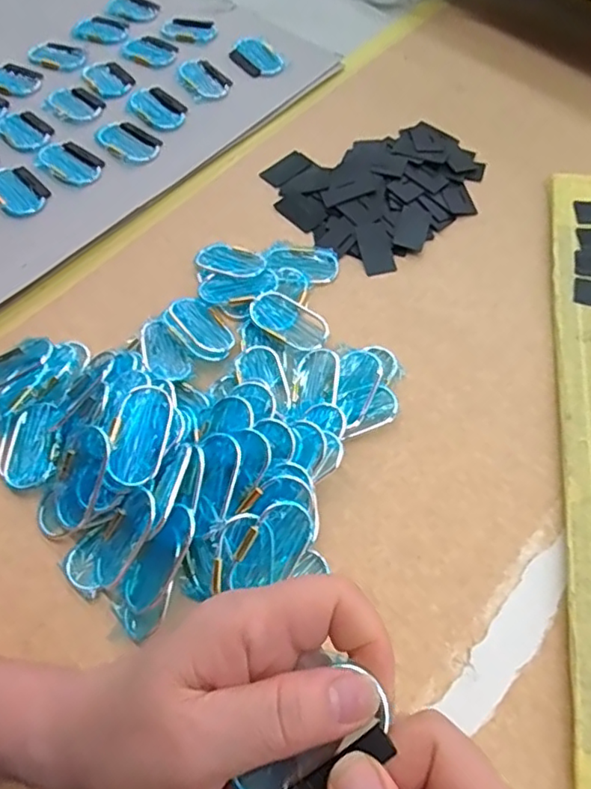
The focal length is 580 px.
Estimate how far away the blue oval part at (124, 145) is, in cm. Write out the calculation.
Edge pixels: (101, 127), (155, 158)
Actual span ≈ 5.5 cm
Apparent span = √((155 − 101)² + (158 − 127)²) = 62 px
Depth = focal length × actual span ÷ apparent span = 580 × 5.5 ÷ 62 = 51.5 cm
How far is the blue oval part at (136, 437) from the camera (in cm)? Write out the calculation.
Edge pixels: (155, 386), (124, 486)
Actual span ≈ 6.0 cm
Apparent span = √((155 − 124)² + (486 − 386)²) = 105 px
Depth = focal length × actual span ÷ apparent span = 580 × 6.0 ÷ 105 = 33.1 cm
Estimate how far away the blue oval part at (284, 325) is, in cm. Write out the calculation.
Edge pixels: (252, 300), (325, 342)
Actual span ≈ 6.0 cm
Apparent span = √((325 − 252)² + (342 − 300)²) = 84 px
Depth = focal length × actual span ÷ apparent span = 580 × 6.0 ÷ 84 = 41.4 cm
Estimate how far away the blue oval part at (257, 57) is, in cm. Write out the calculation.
Edge pixels: (237, 41), (277, 74)
Actual span ≈ 5.1 cm
Apparent span = √((277 − 237)² + (74 − 41)²) = 52 px
Depth = focal length × actual span ÷ apparent span = 580 × 5.1 ÷ 52 = 56.9 cm
